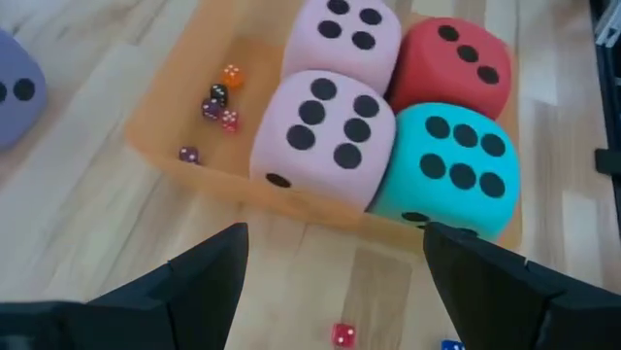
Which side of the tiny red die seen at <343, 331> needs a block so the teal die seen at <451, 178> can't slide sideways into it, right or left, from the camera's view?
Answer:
right
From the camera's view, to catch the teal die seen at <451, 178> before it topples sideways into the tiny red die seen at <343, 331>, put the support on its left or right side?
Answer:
left
